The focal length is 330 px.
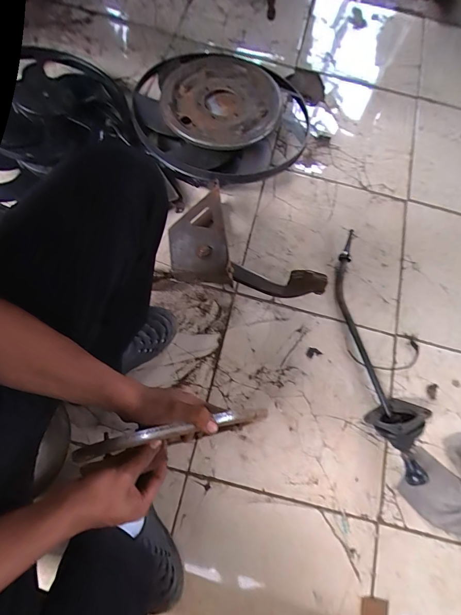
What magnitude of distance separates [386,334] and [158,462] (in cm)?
59.8

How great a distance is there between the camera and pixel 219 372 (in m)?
0.728

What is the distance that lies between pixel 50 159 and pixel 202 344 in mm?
507

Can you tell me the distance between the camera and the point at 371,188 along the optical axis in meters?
0.871

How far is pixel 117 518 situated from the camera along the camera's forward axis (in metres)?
0.378

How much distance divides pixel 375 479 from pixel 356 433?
0.308ft

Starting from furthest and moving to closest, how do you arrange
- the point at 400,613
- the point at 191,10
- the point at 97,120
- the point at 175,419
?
the point at 191,10
the point at 97,120
the point at 400,613
the point at 175,419

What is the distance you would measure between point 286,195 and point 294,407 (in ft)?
1.748

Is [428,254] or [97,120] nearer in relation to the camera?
[97,120]

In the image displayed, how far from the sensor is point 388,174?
87.4 centimetres

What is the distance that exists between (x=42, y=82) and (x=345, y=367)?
3.031ft

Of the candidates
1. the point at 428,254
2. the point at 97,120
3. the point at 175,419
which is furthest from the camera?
the point at 428,254

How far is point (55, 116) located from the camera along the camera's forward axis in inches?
28.05

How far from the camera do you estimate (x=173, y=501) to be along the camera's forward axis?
649 millimetres

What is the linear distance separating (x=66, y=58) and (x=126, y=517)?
932 mm

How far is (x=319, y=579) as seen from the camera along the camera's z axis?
2.074 feet

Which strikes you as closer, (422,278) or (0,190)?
(0,190)

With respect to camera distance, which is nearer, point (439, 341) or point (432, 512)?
point (432, 512)

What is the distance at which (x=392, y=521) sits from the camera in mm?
667

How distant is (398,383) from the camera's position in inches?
29.46

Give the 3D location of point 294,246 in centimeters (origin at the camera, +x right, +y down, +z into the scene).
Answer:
(15.9, -15.1, 82.7)

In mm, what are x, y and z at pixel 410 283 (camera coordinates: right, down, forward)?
(446, -59, 821)

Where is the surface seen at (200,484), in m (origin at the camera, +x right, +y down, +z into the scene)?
(-0.059, 0.352, 0.660)
